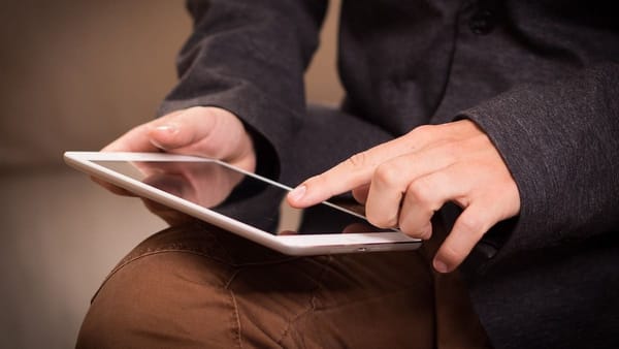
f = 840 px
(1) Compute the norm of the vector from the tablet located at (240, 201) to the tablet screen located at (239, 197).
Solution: 1.0 cm
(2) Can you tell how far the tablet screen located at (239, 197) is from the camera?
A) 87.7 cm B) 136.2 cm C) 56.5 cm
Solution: C
